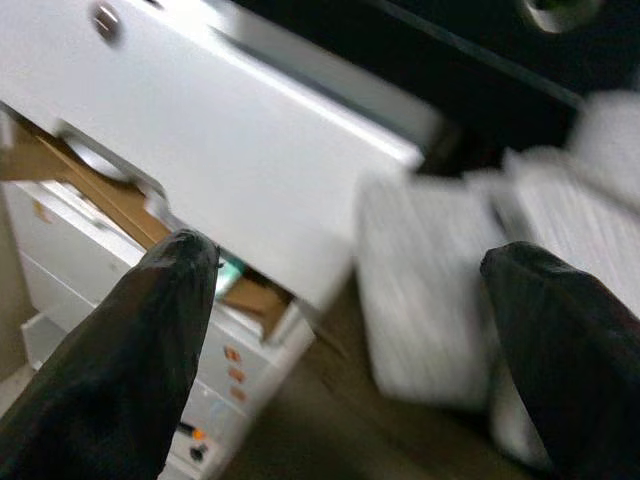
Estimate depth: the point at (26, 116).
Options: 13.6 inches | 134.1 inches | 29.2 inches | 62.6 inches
13.6 inches
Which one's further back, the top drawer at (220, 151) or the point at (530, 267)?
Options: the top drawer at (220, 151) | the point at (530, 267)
the top drawer at (220, 151)
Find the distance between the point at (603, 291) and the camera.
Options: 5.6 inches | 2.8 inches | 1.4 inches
2.8 inches
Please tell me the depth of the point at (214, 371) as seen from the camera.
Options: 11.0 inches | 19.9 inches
19.9 inches
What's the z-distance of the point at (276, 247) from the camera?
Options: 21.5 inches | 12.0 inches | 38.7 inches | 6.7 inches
12.0 inches
